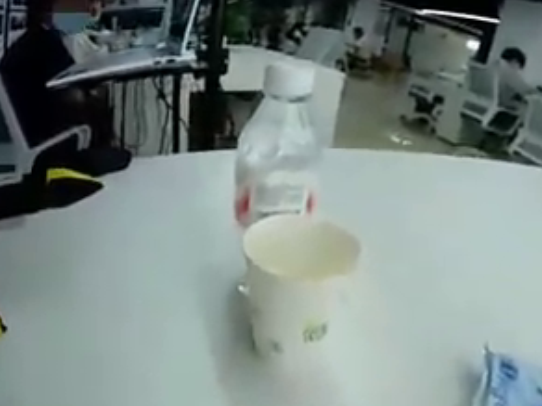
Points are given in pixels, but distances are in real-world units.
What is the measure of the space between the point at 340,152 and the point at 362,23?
5.274 meters

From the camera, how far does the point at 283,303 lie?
213mm

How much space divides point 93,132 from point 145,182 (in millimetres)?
1281

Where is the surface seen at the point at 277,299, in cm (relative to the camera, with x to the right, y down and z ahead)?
(0.3, 5.3, 21.4)

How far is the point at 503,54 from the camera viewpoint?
9.908 ft

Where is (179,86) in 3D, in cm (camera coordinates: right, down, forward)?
(-39.8, -50.6, 160.1)

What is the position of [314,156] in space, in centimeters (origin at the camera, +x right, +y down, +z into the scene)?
(2.8, -3.2, 26.6)

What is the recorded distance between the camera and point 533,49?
413.3 cm

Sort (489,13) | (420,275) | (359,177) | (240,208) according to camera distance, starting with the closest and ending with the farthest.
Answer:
(240,208)
(420,275)
(359,177)
(489,13)

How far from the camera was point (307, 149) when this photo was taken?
0.261m

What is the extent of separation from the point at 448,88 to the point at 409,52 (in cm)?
134.5

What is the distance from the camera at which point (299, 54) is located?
105.87 inches

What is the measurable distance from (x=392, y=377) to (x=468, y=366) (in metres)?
0.066

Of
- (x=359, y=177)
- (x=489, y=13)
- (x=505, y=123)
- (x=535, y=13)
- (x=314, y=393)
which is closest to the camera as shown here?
(x=314, y=393)

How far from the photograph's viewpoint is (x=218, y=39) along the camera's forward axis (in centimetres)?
79.6

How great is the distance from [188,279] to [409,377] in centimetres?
19.9

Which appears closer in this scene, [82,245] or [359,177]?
[82,245]

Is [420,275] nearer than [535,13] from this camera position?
Yes

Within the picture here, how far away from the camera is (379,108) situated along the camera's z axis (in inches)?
185.30

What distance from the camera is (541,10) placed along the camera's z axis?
394.1cm

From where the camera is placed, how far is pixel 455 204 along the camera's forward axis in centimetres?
53.4

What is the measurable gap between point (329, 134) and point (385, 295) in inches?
76.72

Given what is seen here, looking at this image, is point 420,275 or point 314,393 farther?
point 420,275
